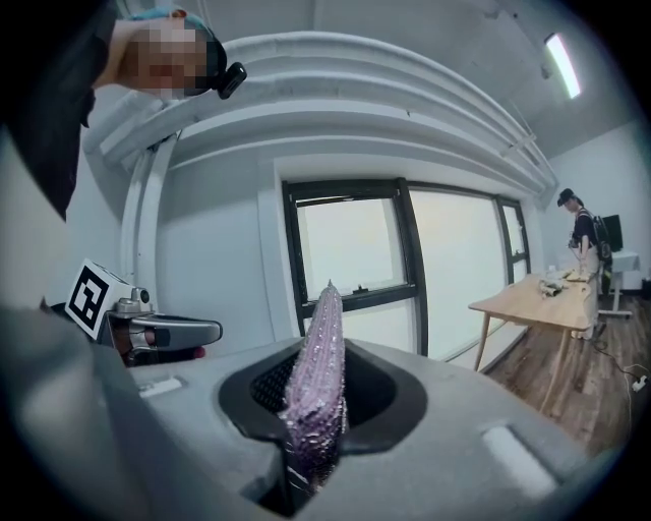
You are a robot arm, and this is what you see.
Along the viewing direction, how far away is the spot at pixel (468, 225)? About 1.260 m
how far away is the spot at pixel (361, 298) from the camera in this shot About 1.036 m
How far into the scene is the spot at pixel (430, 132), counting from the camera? About 0.808 m
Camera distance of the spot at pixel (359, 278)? About 1.123 m
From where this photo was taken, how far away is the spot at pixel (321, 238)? About 1.100 m
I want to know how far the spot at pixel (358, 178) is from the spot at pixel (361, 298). About 0.893 m
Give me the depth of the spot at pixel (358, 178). About 1.075 m
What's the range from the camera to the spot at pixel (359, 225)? About 1.133 m
